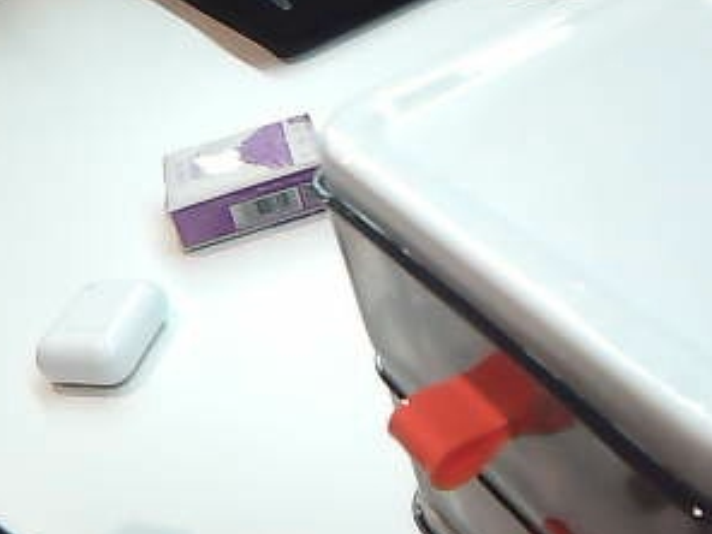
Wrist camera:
<question>Which object lies further away from the lens, pixel <268, 306> or pixel <152, 224>?</question>
<answer>pixel <152, 224></answer>
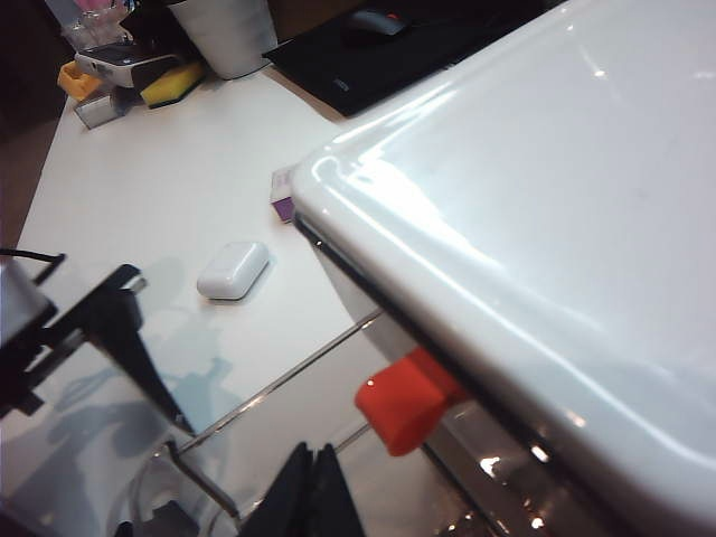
<question>Which object lies further away from the lens, pixel <289, 299> or pixel <572, 366>?</question>
<answer>pixel <289, 299></answer>
